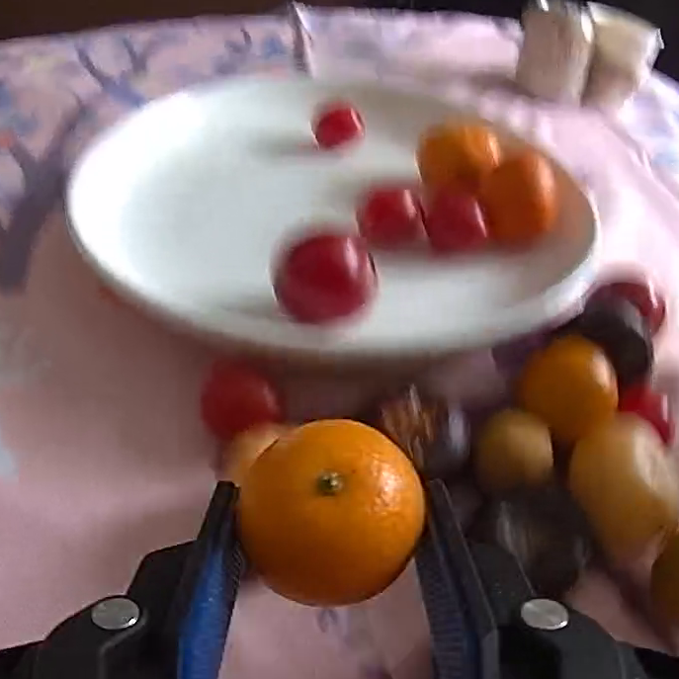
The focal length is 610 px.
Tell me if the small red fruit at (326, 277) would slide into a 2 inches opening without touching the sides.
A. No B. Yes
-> B.
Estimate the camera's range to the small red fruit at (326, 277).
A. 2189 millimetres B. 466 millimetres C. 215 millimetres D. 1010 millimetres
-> C.
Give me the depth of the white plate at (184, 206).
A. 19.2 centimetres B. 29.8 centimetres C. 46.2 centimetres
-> B.
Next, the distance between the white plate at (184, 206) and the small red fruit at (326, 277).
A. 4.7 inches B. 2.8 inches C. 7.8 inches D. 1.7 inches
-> A.
